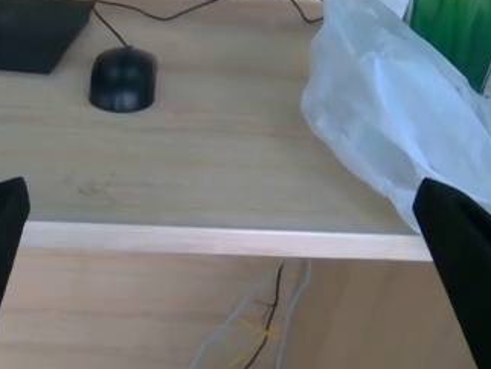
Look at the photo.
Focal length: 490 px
Q: In a per-half count of items, which half's total, left or right, does the black mouse not add to?
A: Right
Q: Between the black mouse and the image centre, which has the larger pixel x-coordinate, the centre or the object?
A: The centre
